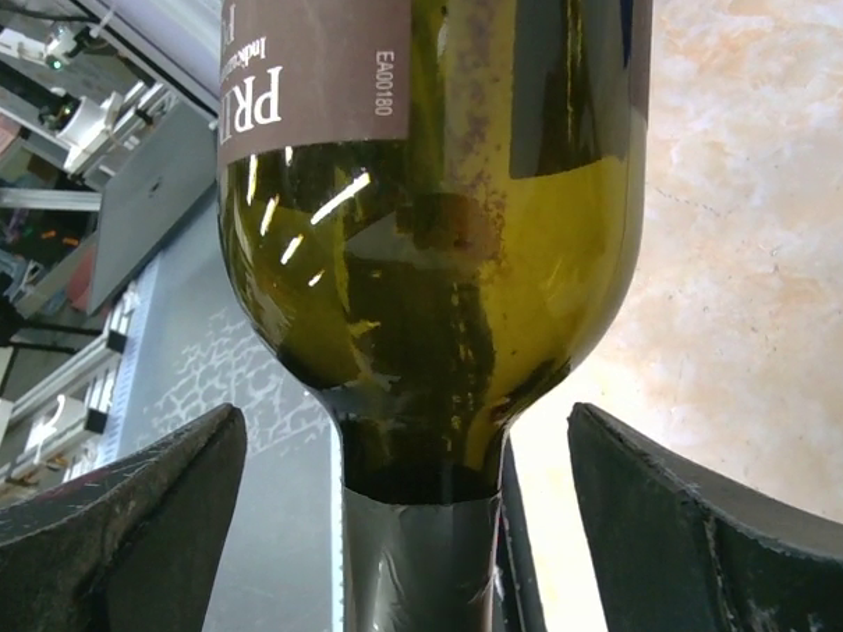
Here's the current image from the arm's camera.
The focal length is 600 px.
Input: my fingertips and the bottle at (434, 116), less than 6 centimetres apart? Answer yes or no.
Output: no
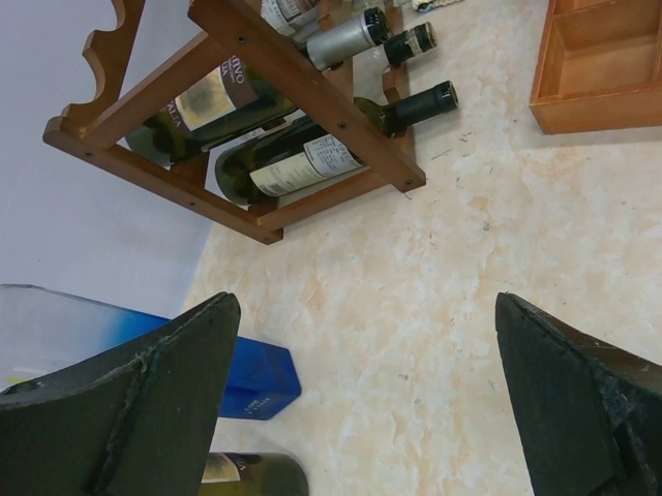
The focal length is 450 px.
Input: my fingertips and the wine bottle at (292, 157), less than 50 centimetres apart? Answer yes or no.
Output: yes
